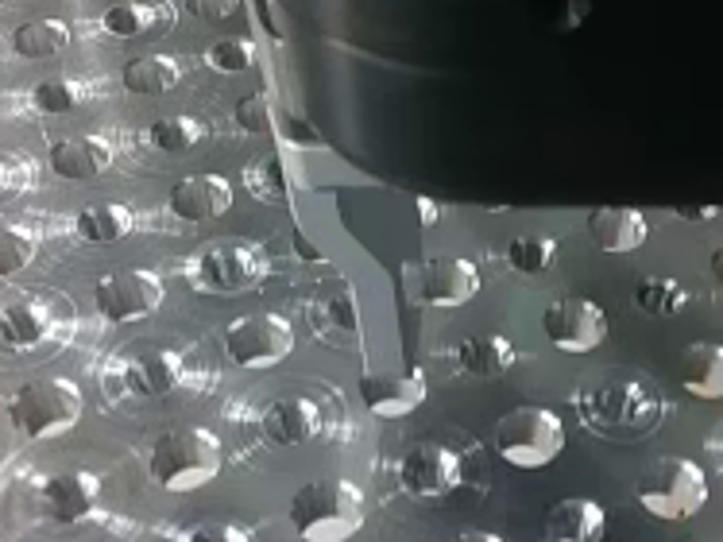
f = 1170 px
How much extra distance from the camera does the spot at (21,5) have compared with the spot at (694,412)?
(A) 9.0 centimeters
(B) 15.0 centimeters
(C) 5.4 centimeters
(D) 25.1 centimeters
(C)
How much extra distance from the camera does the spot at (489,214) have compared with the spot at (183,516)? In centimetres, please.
2.8 centimeters.
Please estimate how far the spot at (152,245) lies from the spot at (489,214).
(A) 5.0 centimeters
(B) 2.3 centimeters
(A)
